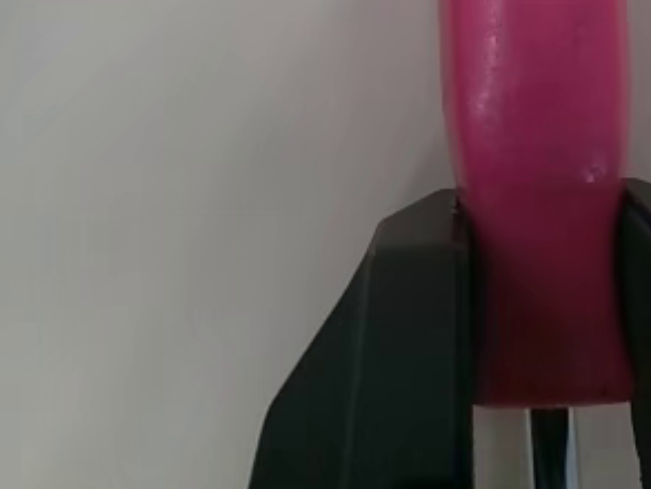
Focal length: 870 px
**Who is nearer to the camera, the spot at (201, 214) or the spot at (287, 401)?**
The spot at (287, 401)

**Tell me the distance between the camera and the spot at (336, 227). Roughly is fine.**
~106 millimetres

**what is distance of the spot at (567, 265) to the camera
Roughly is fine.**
~83 millimetres

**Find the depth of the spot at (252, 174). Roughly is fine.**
~109 millimetres

